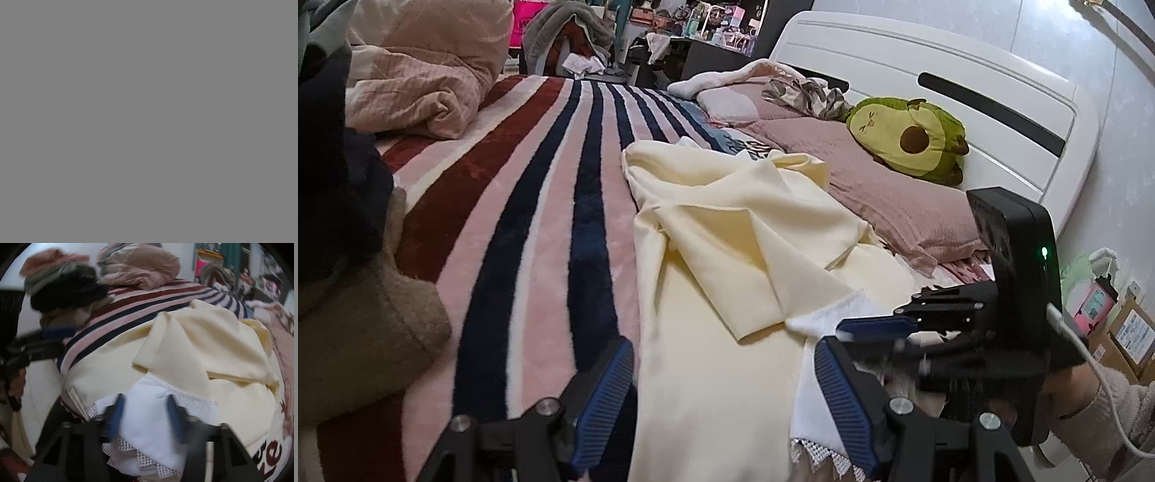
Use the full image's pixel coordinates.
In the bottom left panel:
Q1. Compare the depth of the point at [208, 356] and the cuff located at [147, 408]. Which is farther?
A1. The point at [208, 356].

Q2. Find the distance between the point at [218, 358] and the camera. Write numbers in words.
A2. Fifteen centimetres.

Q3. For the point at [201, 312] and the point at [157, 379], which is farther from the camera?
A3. The point at [201, 312].

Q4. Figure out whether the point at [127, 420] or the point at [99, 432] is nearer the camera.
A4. The point at [99, 432].

